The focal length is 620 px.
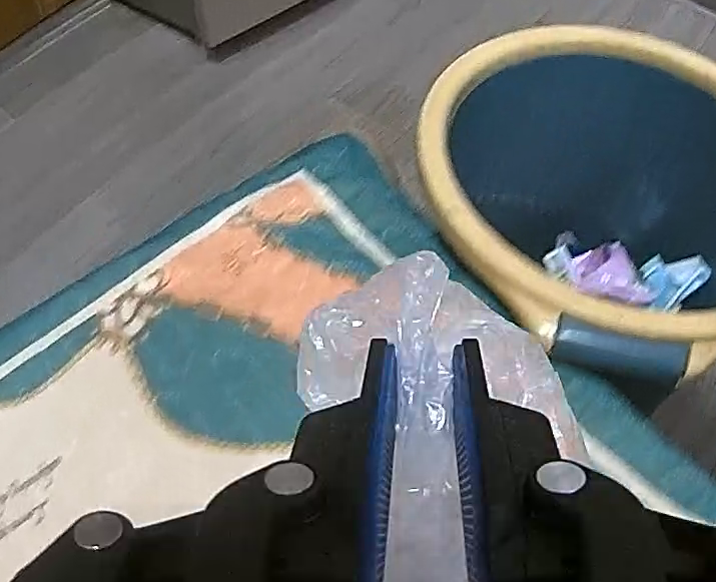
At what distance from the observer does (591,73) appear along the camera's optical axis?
0.41 metres

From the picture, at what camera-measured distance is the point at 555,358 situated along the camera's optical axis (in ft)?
0.91

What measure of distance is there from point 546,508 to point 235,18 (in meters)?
0.84

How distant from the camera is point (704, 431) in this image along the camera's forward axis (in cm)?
49.2

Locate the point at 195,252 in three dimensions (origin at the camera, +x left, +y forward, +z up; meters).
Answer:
(0.091, 0.338, 0.020)

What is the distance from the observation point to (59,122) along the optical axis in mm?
771

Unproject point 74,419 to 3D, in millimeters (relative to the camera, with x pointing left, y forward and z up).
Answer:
(147, 292, -69)

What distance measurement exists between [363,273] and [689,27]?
855 millimetres

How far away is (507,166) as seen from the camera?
1.498 ft

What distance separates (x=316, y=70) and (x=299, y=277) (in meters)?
0.55

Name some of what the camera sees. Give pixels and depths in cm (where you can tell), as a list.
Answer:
- bin (462, 199): 30.7 cm
- crumpled clear plastic bag (433, 460)

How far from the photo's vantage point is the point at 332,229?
1.111 ft

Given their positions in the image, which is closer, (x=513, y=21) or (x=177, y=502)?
(x=177, y=502)

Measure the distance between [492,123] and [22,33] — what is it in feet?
2.45

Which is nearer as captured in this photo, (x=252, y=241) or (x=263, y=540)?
(x=263, y=540)

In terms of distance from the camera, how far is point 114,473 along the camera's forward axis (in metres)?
0.28

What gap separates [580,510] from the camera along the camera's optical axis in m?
0.07

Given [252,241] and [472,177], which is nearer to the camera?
[252,241]
